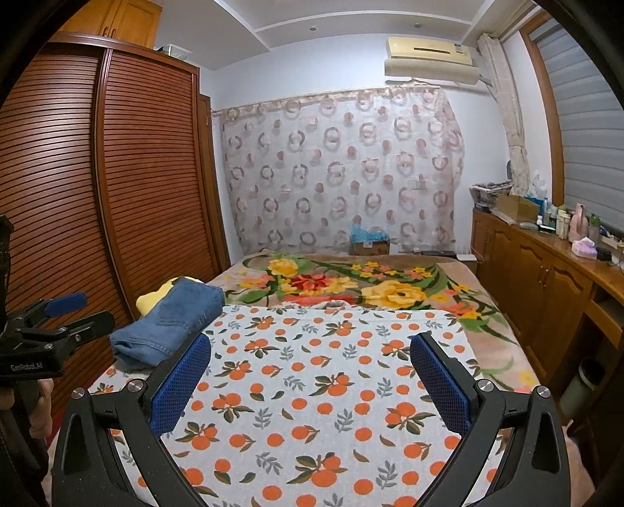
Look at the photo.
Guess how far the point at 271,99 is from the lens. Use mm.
About 1800 millimeters.
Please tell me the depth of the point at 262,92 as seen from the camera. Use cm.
Roughly 178 centimeters from the viewpoint.
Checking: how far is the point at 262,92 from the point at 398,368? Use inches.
About 90 inches apart.
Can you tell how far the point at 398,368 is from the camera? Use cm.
About 38 centimeters.
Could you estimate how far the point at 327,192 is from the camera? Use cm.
That's 206 centimeters.
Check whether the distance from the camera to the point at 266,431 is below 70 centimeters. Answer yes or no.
Yes.
